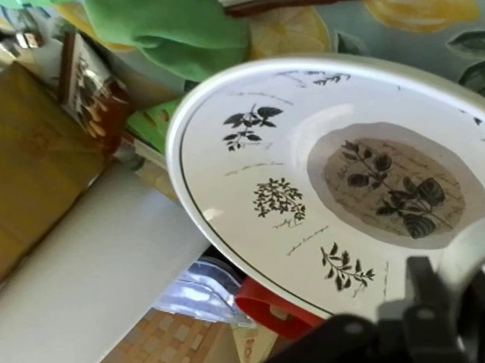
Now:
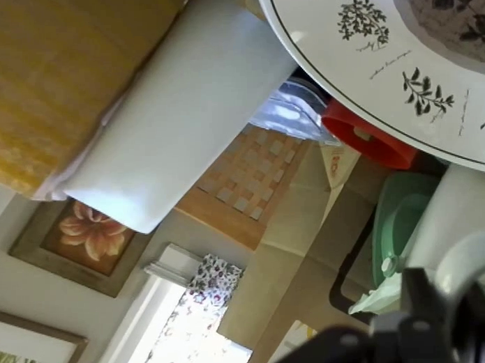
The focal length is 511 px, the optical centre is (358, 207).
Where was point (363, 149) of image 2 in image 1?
[279, 329]
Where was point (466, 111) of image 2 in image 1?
[388, 284]
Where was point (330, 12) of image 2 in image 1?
[245, 191]
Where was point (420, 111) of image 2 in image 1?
[341, 286]
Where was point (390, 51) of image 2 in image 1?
[307, 228]
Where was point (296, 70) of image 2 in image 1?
[207, 249]
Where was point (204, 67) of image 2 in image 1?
[105, 249]
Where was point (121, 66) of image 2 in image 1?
[4, 251]
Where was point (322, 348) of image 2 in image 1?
on the gripper
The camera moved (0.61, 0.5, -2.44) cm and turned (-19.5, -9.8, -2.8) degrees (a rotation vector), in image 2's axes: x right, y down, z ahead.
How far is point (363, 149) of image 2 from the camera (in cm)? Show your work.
In image 1: (279, 329)
Lens distortion: small
With the camera's turn undone = (279, 329) rotated by (19.5, 9.8, 2.8) degrees = (367, 150)
Shift in x = 367 - 363 = 4 px, too small to triangulate
Estimated depth: about 61.8 cm
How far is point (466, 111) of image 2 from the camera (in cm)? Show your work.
In image 1: (388, 284)
Lens distortion: small
With the camera's turn undone = (388, 284) rotated by (19.5, 9.8, 2.8) degrees = (479, 111)
Shift in x = 479 - 466 = 13 px
Pixels from centre = 479 - 358 = 121 px
Depth = (focal length * move right - pixels from centre * move ahead) / shift = (511 * 0.61 - 121 * (-2.44)) / 13 = (311.71 - (-295.24)) / 13 = 606.95 / 13 = 46.7 cm
